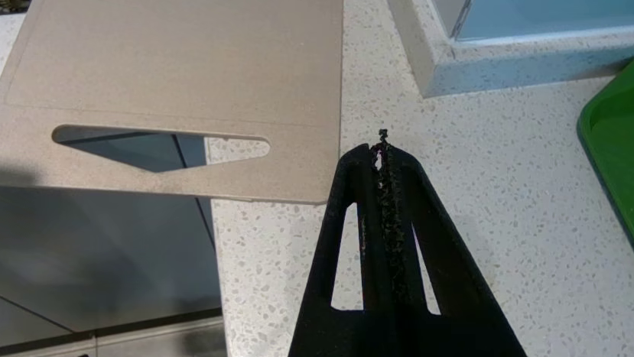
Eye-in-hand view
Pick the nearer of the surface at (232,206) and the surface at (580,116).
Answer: surface at (232,206)
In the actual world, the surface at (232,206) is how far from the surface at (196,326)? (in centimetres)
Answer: 82.9
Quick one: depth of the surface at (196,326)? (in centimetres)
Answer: 109.0
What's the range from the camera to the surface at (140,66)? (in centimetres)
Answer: 38.9
